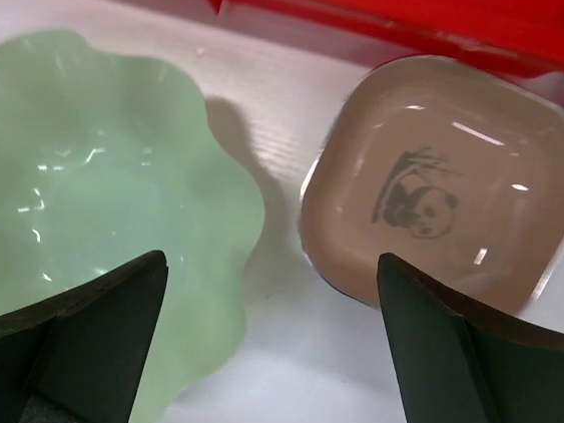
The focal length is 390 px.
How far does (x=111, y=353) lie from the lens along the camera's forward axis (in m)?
0.103

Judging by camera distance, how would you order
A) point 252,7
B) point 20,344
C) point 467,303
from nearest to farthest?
point 20,344
point 467,303
point 252,7

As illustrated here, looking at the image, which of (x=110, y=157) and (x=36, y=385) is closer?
(x=36, y=385)

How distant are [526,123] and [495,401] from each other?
0.208 m

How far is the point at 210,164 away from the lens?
25.0cm

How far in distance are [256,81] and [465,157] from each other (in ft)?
0.466

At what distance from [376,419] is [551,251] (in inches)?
6.09

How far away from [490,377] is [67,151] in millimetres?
285

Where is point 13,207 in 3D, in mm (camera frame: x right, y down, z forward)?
(-191, -3, 279)

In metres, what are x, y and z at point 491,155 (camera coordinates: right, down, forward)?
(0.131, -0.035, 0.243)

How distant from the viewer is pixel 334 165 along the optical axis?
0.248 meters

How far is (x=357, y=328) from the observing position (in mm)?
261

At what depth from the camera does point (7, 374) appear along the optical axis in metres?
0.065

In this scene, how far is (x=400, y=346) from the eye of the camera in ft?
0.389

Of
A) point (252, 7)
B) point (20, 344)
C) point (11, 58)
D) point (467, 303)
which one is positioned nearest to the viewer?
point (20, 344)

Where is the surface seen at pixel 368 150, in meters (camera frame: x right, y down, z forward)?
(0.055, -0.039, 0.252)

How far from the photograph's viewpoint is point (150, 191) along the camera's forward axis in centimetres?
26.8

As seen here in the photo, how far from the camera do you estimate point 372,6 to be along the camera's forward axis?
0.590ft

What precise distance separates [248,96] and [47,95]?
0.408ft

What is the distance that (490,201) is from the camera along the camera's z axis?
0.804ft

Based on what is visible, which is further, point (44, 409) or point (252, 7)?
point (252, 7)

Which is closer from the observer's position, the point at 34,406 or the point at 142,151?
the point at 34,406

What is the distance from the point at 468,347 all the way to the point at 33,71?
25.6 cm
